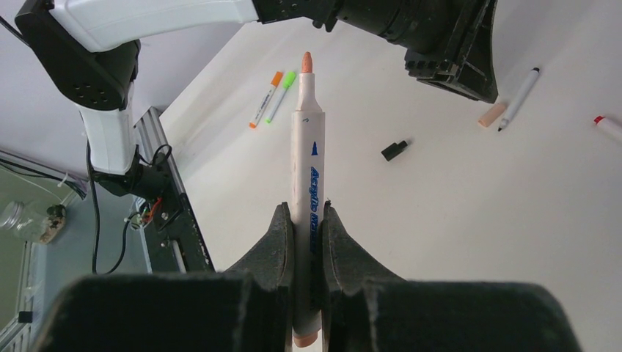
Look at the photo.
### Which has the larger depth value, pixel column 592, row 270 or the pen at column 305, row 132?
Pixel column 592, row 270.

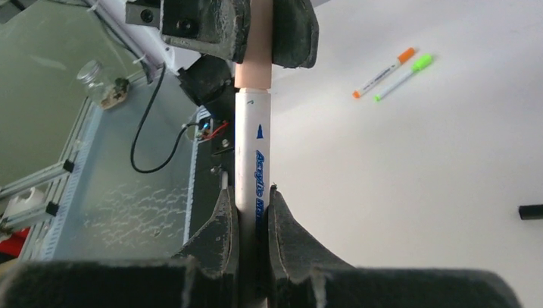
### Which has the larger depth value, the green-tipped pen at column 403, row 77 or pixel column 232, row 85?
Pixel column 232, row 85.

